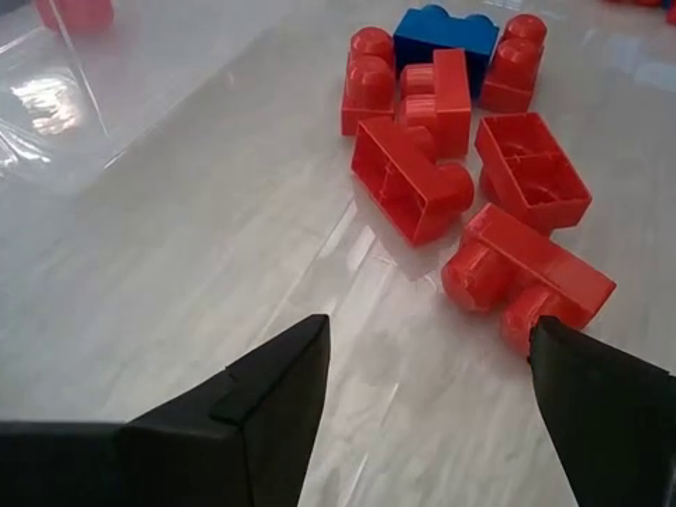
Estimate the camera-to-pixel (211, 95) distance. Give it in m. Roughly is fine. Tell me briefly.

Roughly 0.30 metres.

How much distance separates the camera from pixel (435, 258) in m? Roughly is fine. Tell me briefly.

Around 0.22 metres.

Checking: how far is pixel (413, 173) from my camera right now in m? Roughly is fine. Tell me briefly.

The camera is 0.21 metres from pixel (413, 173).

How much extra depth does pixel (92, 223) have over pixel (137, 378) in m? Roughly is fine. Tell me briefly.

Something like 0.05 metres.

